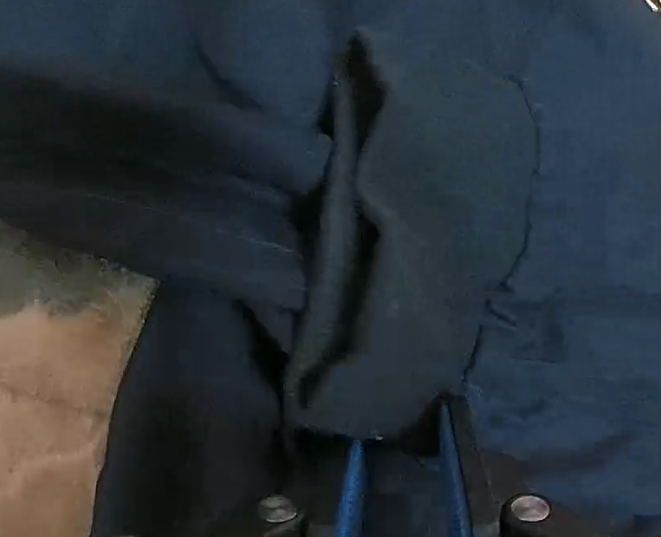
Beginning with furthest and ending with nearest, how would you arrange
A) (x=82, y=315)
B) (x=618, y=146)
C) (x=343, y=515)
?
(x=618, y=146)
(x=82, y=315)
(x=343, y=515)

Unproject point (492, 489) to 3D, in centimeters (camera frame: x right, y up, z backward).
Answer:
(2.7, -3.8, -7.7)

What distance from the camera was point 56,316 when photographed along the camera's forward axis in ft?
0.337

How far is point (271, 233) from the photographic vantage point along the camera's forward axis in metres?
0.109

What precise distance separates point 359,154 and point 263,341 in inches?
1.83

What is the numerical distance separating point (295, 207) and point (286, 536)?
6.8 cm

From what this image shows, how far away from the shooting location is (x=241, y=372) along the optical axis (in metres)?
0.104

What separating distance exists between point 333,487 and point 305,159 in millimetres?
68

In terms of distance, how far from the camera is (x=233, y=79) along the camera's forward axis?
0.351 ft

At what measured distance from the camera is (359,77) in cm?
12.0

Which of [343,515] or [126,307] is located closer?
[343,515]

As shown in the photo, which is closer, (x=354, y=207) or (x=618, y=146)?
(x=354, y=207)

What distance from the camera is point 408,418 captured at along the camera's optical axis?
0.106 metres

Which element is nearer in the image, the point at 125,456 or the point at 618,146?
the point at 125,456

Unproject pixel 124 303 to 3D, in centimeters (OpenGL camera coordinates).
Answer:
(-4.8, -0.8, -10.9)

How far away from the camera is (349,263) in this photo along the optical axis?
0.350ft

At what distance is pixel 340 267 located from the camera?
0.106 meters

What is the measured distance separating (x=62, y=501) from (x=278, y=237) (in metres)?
0.077

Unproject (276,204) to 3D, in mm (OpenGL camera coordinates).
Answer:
(-12, 14, -111)

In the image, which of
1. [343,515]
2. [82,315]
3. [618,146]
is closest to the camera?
[343,515]

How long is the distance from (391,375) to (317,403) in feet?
0.058

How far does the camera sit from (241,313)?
0.108 m

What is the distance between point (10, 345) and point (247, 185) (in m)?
0.066
